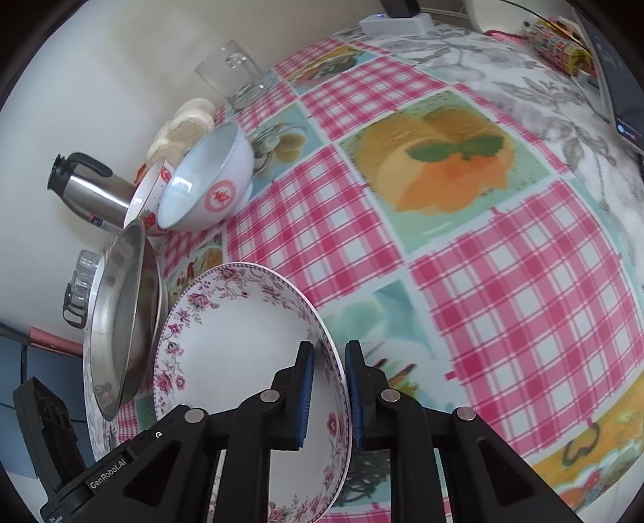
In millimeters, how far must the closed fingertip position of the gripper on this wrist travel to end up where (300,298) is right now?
36

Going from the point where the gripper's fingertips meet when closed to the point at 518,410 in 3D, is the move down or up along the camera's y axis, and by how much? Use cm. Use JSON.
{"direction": "down", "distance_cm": 2.2}

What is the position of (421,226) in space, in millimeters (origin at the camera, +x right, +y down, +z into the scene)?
(52, -32, 127)

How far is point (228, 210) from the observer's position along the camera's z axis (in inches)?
7.15

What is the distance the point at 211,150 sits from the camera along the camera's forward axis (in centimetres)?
20.4

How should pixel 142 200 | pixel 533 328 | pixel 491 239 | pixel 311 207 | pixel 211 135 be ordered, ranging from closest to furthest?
pixel 533 328 → pixel 491 239 → pixel 311 207 → pixel 211 135 → pixel 142 200

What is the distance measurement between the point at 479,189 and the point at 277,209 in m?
0.145

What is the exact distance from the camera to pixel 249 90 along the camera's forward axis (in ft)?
0.952

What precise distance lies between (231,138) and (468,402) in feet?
0.847

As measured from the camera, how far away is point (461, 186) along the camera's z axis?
0.120m

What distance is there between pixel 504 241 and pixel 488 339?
5.1cm

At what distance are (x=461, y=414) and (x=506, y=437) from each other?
0.051 m

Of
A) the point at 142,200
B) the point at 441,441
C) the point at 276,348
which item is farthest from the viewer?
the point at 142,200

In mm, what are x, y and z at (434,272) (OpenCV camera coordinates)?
(55, -6, 117)

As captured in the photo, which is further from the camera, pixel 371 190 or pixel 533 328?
pixel 371 190

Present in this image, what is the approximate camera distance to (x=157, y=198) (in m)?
0.228

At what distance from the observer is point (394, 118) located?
157 millimetres

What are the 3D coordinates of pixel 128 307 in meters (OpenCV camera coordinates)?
(-0.247, 0.030, 0.235)

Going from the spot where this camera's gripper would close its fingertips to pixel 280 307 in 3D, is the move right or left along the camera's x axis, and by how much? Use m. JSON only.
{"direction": "left", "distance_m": 0.028}

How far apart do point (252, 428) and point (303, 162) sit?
19.2 cm

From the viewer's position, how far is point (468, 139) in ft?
0.409

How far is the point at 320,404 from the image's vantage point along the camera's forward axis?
11.6cm

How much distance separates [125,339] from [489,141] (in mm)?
399

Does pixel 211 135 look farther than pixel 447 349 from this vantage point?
Yes

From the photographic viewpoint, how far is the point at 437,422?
0.222ft

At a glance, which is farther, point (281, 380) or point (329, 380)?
point (329, 380)

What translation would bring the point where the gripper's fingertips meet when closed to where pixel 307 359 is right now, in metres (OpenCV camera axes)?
(-0.009, -0.004, -0.027)
